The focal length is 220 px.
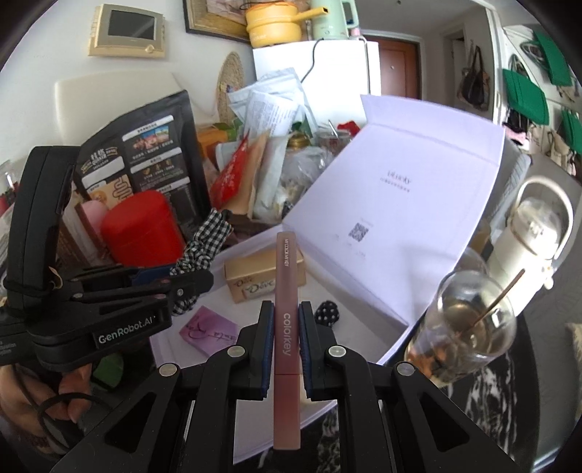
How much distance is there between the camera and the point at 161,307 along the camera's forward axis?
0.334 feet

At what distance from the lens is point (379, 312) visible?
21.1cm

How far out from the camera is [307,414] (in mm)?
172

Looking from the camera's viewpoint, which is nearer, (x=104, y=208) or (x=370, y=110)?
(x=104, y=208)

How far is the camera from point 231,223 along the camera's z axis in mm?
367

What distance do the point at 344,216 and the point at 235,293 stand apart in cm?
16.7

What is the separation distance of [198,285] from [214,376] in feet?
0.365

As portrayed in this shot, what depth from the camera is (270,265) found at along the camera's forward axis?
273mm

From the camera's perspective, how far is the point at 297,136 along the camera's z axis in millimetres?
486

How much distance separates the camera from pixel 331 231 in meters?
0.268

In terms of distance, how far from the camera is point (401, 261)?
0.673 feet

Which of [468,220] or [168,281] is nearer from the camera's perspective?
[168,281]

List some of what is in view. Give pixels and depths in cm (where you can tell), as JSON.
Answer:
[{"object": "pink cosmetic tube", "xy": [286, 309], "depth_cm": 11.4}, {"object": "glass cup", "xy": [469, 327]}, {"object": "purple card", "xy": [206, 329], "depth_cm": 24.2}]

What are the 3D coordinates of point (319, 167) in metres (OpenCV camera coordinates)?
(0.050, -0.121, 0.321)

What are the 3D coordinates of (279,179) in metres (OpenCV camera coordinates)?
(-0.010, -0.110, 0.349)

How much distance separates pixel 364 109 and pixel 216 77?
0.624 m

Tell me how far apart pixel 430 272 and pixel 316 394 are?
18.0 centimetres

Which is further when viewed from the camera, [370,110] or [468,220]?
[370,110]
